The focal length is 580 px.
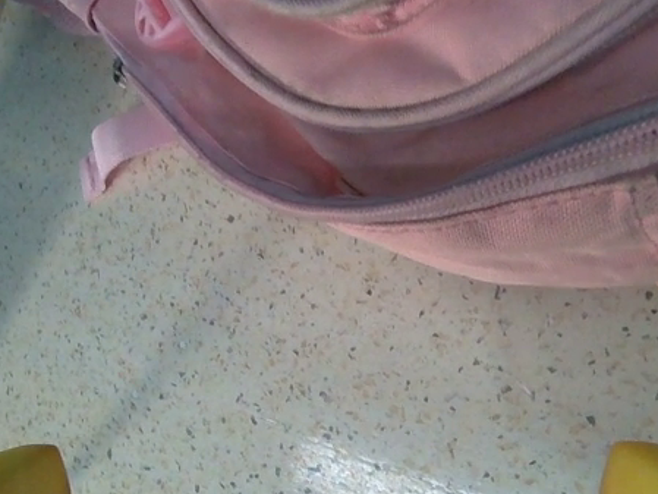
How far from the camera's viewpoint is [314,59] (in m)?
0.16

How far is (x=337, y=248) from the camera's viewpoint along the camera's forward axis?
22.3 centimetres

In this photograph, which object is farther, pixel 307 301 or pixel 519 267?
pixel 307 301

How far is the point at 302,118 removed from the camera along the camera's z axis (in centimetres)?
16.9

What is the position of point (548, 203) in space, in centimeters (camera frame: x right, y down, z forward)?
(4.9, -1.0, 12.8)

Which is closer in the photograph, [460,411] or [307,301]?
[460,411]

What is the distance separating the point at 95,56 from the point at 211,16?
0.17 meters

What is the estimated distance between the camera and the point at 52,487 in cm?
8.9

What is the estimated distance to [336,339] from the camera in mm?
219

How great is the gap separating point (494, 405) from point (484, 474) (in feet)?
0.07

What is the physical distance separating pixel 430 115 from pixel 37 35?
0.31 meters

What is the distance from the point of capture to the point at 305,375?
0.739 feet

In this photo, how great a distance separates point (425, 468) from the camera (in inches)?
7.68

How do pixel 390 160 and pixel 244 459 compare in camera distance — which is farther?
pixel 244 459

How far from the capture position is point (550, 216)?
12.9 centimetres

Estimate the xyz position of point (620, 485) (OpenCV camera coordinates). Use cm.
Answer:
(4.5, 3.7, 8.8)

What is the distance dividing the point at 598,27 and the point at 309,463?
176 millimetres

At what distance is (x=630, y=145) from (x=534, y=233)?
1.13 inches

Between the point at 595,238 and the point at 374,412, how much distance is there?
4.31 inches

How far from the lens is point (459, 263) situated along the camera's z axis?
0.506 ft

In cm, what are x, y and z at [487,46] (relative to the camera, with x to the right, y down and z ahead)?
(3.7, -4.7, 13.4)

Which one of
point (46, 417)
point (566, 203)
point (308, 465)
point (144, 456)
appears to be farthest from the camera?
point (46, 417)

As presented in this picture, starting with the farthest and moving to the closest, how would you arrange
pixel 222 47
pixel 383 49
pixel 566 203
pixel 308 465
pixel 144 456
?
pixel 144 456 → pixel 308 465 → pixel 222 47 → pixel 383 49 → pixel 566 203
